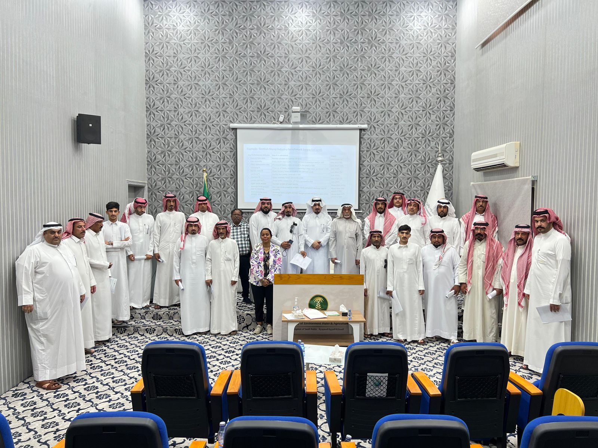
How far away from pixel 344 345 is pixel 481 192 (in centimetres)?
352

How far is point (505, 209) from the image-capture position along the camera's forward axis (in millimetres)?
5914

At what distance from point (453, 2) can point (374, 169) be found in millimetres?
3360

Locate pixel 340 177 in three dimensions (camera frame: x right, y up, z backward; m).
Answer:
(0.77, 0.87, -8.08)

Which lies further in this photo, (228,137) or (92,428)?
(228,137)

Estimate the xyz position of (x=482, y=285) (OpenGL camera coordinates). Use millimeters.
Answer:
(2265, -764, -5398)

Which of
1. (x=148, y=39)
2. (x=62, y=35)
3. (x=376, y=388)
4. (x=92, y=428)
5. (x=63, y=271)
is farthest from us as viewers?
(x=148, y=39)

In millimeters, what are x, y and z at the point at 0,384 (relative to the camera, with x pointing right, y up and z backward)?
(-2790, -1506, -4090)

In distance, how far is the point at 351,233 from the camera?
6.60 meters

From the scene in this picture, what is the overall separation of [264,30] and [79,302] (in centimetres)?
579

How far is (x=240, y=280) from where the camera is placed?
24.6ft

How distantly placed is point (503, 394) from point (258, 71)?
6.89m

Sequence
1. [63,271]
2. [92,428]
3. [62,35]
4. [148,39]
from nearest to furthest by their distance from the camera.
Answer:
[92,428]
[63,271]
[62,35]
[148,39]

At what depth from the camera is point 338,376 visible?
14.0ft

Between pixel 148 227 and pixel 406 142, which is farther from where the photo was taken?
pixel 406 142

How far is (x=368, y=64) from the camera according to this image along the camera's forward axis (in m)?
8.00

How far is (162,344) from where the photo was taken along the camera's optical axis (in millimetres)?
2594

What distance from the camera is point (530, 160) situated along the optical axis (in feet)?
18.0

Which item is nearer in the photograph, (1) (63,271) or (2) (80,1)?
(1) (63,271)

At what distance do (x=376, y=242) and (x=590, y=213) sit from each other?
2405mm

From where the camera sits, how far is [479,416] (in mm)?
2686

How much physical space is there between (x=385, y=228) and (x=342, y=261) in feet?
2.66

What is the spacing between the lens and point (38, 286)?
422 centimetres
